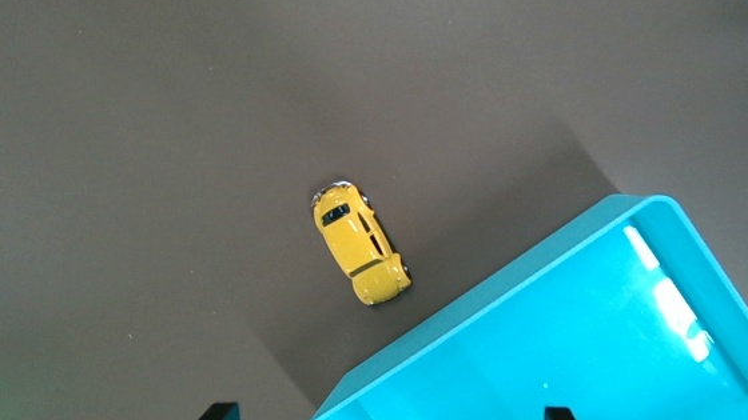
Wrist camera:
Side to side, the width of the yellow beetle car is about 4 centimeters.
The turquoise bin sits 44 centimeters from the camera.
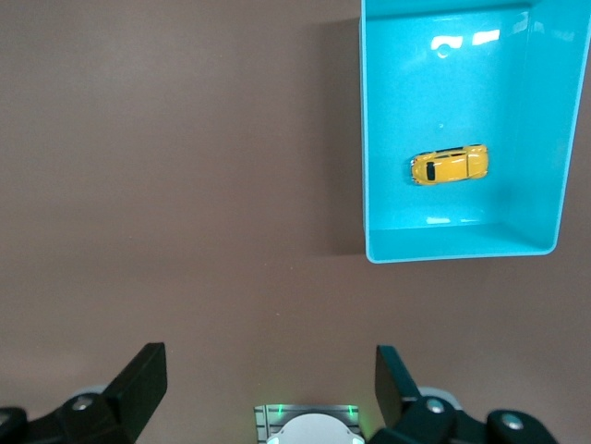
The yellow beetle car sits 48 centimeters from the camera.
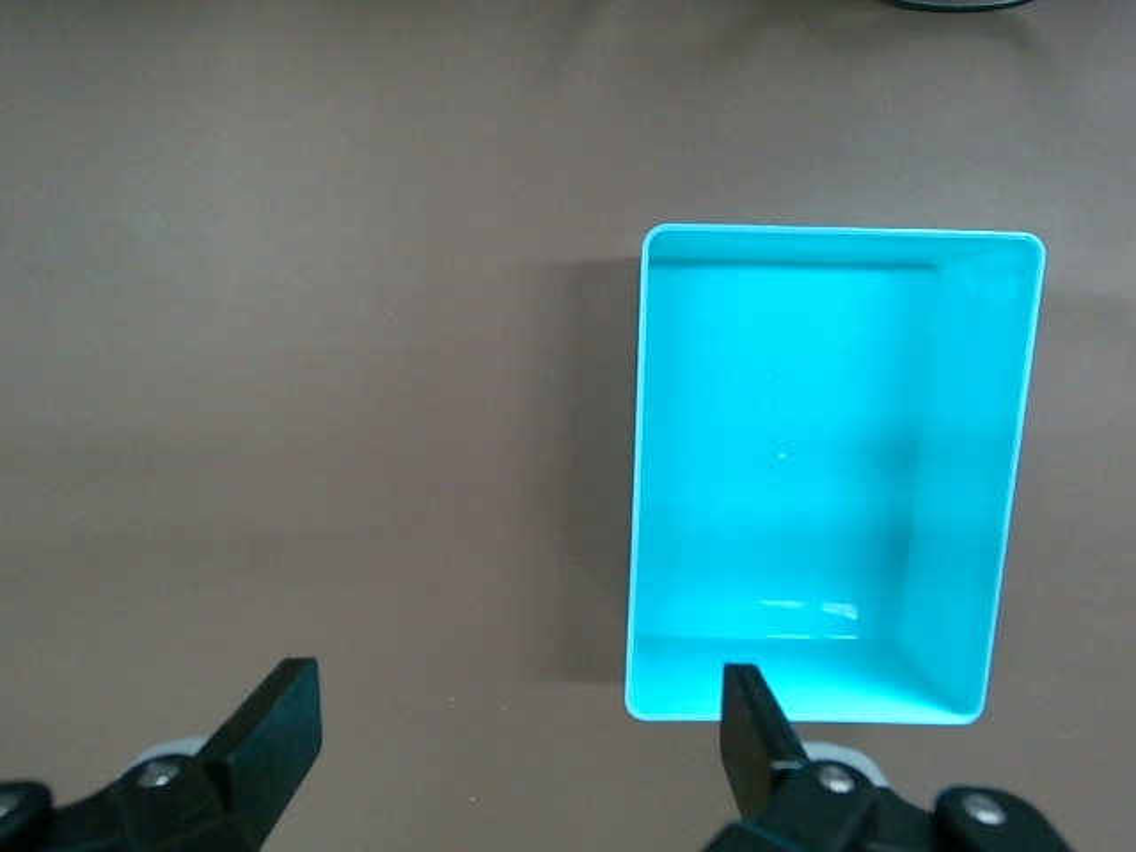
The turquoise bin sits 51 centimeters from the camera.
